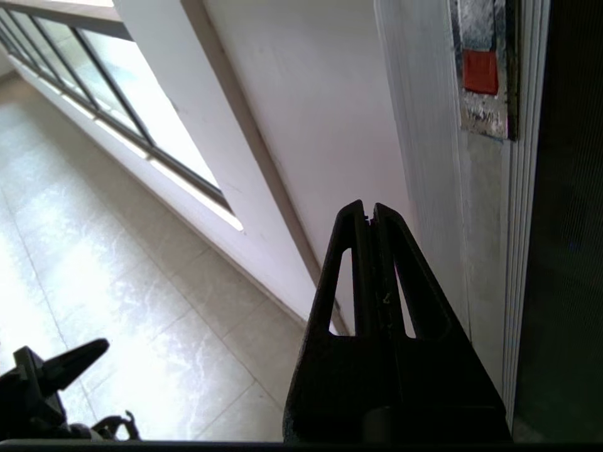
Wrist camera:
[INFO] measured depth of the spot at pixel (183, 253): 7.8 ft
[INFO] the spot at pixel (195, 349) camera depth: 6.1 ft
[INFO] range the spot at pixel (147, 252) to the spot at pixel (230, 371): 3.7 ft
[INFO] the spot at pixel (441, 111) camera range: 0.6 ft
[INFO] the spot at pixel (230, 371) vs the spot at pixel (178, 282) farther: the spot at pixel (178, 282)
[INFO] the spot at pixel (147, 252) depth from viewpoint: 8.2 ft
